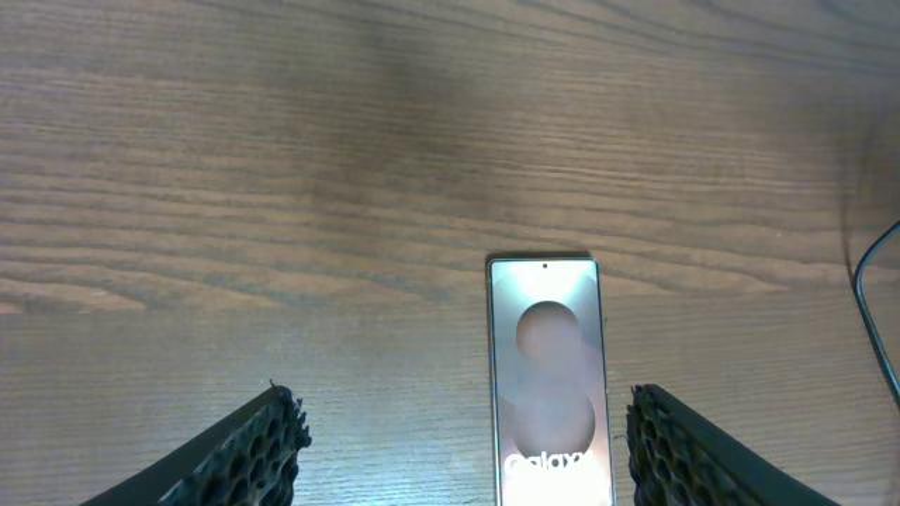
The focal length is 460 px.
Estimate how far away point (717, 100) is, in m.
0.365
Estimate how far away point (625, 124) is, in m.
0.343
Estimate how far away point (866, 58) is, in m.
0.407
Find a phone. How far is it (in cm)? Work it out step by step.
Pixel: (544, 316)
Edge pixels: (493, 384), (605, 379)
Apparent size = √((605 - 493)² + (384 - 379)²) = 112 px
Physical size ≈ 7.6 cm
Depth = focal length · physical size / apparent size = 460 · 7.6 / 112 = 31.2 cm
